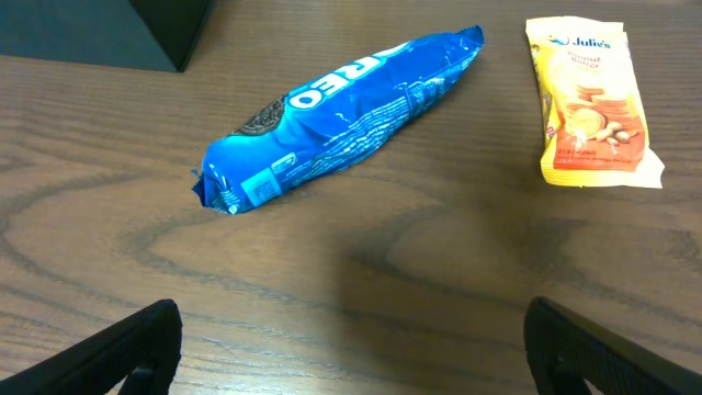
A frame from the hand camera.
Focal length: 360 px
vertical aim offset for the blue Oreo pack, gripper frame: 2.5 centimeters up
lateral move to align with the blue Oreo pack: 1.4 centimeters left
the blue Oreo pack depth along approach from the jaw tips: 11.9 centimeters
